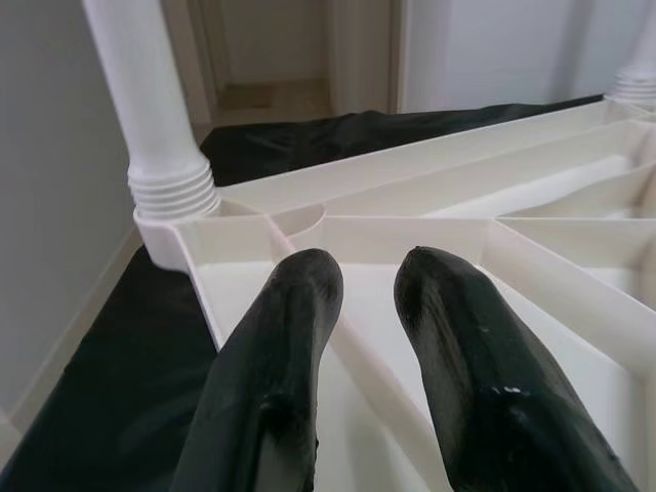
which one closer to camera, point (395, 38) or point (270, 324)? Point (270, 324)
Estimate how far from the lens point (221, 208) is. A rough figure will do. About 26 centimetres
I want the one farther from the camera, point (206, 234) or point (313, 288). Point (206, 234)
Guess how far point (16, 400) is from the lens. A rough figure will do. About 87 centimetres
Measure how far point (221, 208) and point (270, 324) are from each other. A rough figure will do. About 20 centimetres
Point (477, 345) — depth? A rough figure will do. About 6 centimetres
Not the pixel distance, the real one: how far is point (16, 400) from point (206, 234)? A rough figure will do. About 93 centimetres
